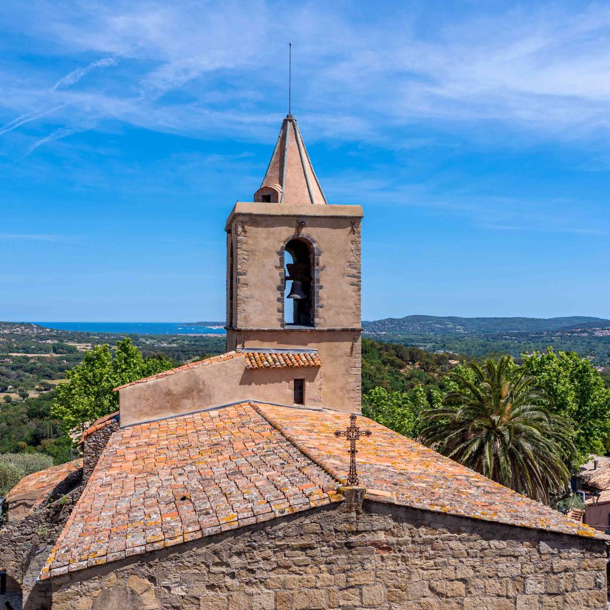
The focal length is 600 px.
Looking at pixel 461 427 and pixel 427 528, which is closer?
pixel 427 528

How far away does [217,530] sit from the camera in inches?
303

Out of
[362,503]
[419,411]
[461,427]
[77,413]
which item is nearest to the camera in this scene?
[362,503]

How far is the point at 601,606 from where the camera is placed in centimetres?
881

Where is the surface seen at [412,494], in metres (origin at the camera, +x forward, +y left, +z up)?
(8.82, -1.55, -2.74)

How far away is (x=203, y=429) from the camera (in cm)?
1304

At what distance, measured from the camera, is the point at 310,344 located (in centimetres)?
1609

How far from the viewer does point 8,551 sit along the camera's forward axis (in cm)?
1563

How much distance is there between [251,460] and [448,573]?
143 inches

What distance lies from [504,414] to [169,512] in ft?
45.4

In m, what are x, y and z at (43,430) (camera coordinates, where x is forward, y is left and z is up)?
(56.62, 24.61, -11.78)

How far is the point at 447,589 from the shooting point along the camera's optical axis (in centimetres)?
845

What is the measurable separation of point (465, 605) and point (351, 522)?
2.07 meters

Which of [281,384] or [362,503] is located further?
[281,384]

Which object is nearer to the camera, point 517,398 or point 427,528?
point 427,528

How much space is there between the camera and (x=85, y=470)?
48.0 feet

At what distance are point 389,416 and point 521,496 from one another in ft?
85.4

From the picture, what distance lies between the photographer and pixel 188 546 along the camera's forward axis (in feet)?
25.2

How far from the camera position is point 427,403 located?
4338 cm

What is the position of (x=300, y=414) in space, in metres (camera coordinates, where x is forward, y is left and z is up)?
(14.44, 0.12, -2.62)

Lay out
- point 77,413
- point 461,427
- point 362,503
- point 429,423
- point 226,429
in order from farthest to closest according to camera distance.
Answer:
1. point 77,413
2. point 429,423
3. point 461,427
4. point 226,429
5. point 362,503

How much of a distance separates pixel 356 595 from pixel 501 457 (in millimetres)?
11493

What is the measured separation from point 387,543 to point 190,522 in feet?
8.77
